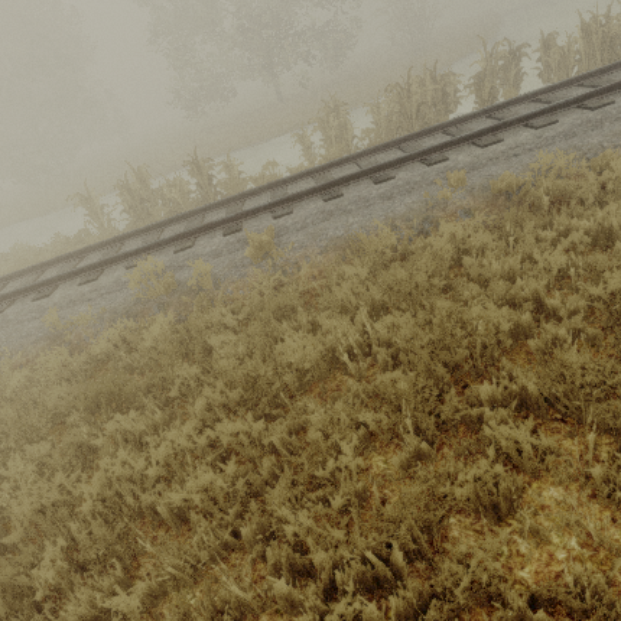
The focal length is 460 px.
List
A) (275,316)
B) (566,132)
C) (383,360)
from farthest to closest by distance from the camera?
(566,132) → (275,316) → (383,360)

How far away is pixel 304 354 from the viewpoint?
5.09 m

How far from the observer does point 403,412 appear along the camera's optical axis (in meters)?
3.74

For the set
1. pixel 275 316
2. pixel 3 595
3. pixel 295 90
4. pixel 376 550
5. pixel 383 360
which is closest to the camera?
pixel 376 550

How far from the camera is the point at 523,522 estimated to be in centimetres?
326

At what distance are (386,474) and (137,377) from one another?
419cm

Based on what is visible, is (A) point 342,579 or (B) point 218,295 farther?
(B) point 218,295

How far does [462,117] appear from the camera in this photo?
9.94 metres

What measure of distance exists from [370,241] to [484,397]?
3210 mm

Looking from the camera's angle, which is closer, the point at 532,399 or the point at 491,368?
the point at 532,399

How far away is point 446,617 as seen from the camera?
2905mm

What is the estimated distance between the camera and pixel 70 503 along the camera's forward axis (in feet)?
14.5

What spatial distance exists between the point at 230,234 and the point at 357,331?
13.8 ft

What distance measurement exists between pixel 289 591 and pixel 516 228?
499 cm

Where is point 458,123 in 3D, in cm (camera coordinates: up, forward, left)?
(404, 1001, -319)

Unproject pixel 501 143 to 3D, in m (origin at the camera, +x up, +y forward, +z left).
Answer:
(2.95, 8.23, -3.38)

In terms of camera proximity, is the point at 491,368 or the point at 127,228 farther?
the point at 127,228

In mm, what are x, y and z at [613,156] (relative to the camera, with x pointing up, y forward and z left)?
(2192, 6664, -4300)

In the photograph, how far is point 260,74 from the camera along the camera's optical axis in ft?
85.9

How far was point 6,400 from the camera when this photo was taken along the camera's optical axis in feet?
21.1

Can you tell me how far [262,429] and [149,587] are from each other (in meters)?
1.47

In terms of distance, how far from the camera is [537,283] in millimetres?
4982
